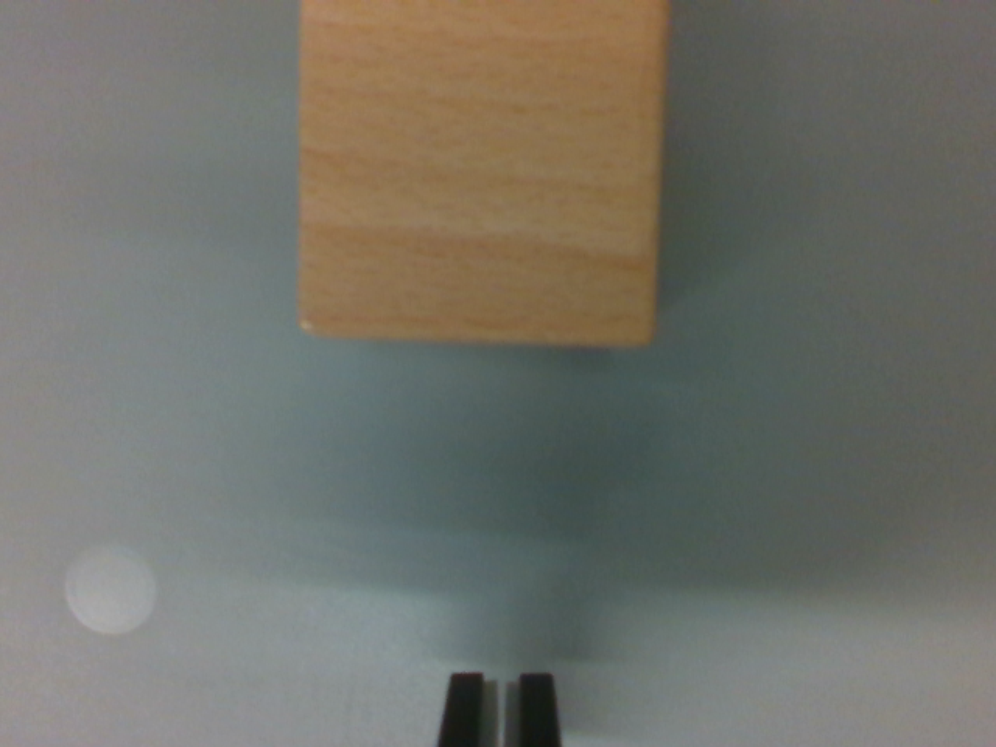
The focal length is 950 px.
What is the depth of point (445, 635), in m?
0.164
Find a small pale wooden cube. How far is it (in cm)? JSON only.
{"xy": [483, 133], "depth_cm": 11.6}
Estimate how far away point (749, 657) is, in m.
0.164
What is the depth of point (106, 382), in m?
0.161
